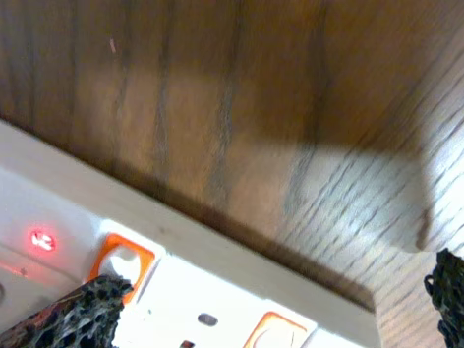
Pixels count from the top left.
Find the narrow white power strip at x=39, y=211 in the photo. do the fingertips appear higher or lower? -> lower
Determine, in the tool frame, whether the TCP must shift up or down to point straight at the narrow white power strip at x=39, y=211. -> up
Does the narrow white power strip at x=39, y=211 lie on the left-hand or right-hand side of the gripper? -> left
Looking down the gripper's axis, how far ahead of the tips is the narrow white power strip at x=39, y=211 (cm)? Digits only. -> 0.6
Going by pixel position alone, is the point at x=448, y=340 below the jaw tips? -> yes
